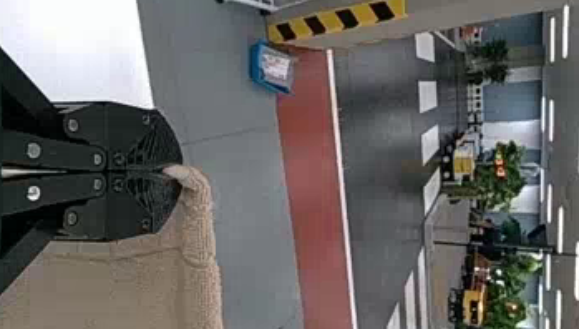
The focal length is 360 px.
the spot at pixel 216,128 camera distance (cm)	175
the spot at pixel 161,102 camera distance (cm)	148
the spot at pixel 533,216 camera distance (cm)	1184
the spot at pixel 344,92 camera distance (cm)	320
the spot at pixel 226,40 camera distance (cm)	183
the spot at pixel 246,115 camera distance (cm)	195
